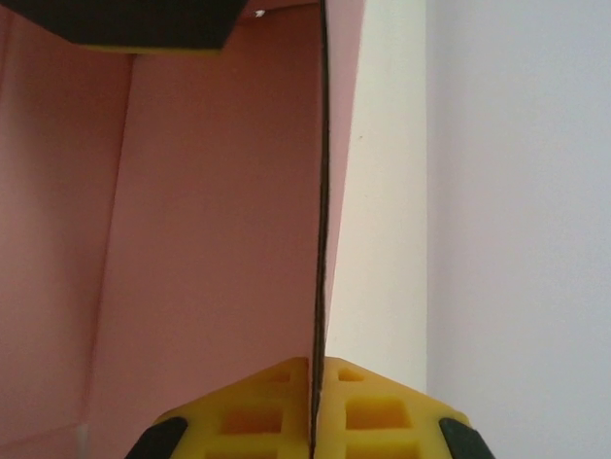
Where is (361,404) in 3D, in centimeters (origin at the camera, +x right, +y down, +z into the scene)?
(1.1, 3.3, 7.1)

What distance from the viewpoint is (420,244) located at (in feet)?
1.48

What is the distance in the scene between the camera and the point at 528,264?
462 millimetres

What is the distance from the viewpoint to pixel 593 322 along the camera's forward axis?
1.432 ft

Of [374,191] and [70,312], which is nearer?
[70,312]

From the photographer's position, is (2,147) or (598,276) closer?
(2,147)

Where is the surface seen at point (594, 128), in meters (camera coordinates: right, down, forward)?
(0.300, -0.104, 0.388)

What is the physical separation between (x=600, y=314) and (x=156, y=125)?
20.00 inches

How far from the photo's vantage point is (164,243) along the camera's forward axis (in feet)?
0.44

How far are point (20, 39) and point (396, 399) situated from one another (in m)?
0.14

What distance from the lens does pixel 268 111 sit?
122mm

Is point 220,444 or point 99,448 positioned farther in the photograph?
point 99,448

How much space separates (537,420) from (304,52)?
1.943 feet

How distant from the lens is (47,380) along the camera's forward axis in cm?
12.8

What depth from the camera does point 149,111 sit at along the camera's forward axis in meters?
0.14

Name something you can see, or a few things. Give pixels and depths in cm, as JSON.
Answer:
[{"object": "shared paper box", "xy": [218, 238], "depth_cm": 12.6}]

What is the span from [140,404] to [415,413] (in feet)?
0.36

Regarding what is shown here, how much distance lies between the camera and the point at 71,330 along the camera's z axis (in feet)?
0.44
